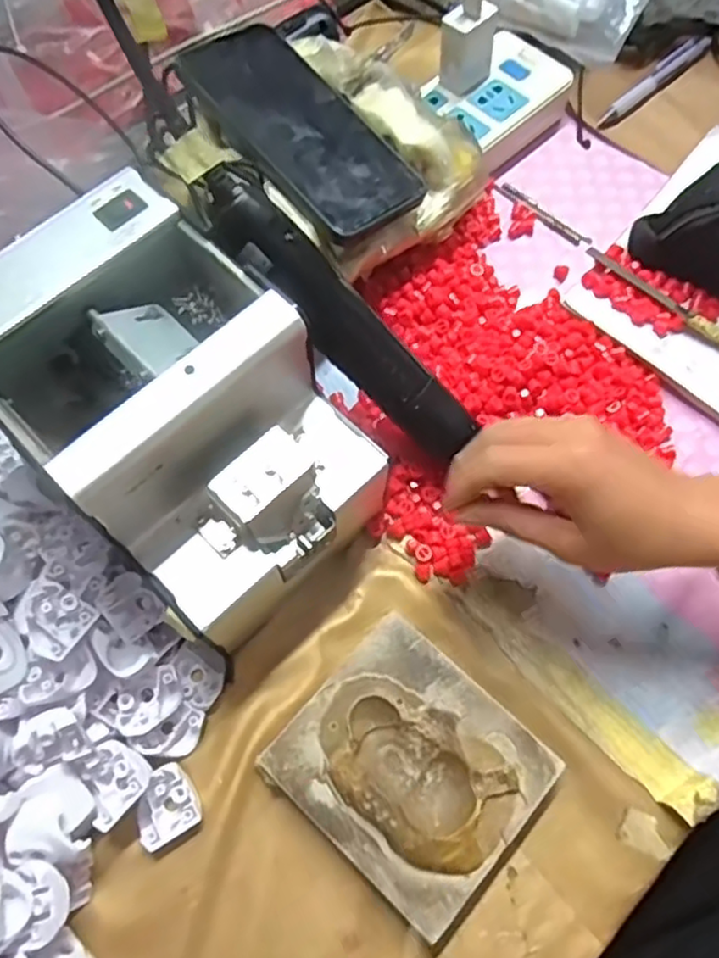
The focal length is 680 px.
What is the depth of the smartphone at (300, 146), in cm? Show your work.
Opposite edges: (207, 41), (392, 220)
Actual size across the line of sight ~ 16.0 cm
Size in pixels = sqrt((392 - 207)**2 + (220 - 41)**2) = 257 px
Depth = focal length * actual size / size in pixels = 680 * 16.0 / 257 = 42.3 cm
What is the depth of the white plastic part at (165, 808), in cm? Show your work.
Opposite edges: (169, 762), (169, 844)
Actual size across the line of sight ~ 4.2 cm
Size in pixels = 844 - 762 = 82 px
Depth = focal length * actual size / size in pixels = 680 * 4.2 / 82 = 34.8 cm
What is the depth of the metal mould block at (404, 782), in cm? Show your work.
Opposite edges: (316, 692), (504, 861)
Actual size across the line of sight ~ 12.9 cm
Size in pixels = sqrt((504 - 316)**2 + (861 - 692)**2) = 253 px
Depth = focal length * actual size / size in pixels = 680 * 12.9 / 253 = 34.7 cm
